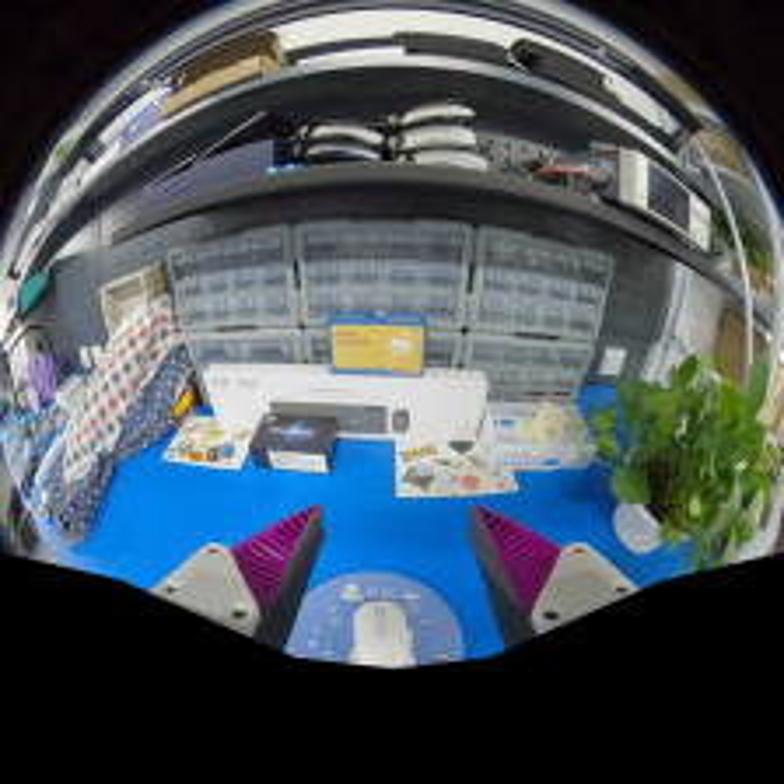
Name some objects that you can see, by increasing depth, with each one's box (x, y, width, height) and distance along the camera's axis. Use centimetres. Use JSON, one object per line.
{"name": "white computer mouse", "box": [350, 602, 66, 66], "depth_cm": 27.6}
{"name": "clear plastic drawer cabinet", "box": [294, 220, 178, 109], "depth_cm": 46.0}
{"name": "clear plastic drawer cabinet", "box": [469, 228, 143, 112], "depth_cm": 46.3}
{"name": "yellow and blue box", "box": [326, 312, 101, 62], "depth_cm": 46.6}
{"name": "clear plastic drawer cabinet", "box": [168, 224, 130, 105], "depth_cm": 47.8}
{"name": "small black box", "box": [248, 413, 92, 59], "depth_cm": 49.2}
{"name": "sticker sheet", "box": [396, 441, 122, 56], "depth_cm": 52.0}
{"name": "cardboard box", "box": [203, 364, 287, 77], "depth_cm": 52.8}
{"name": "clear plastic drawer cabinet", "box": [304, 329, 158, 39], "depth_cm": 54.0}
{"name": "sticker sheet", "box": [164, 416, 88, 53], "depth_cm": 54.4}
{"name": "clear plastic drawer cabinet", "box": [462, 332, 133, 70], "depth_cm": 56.1}

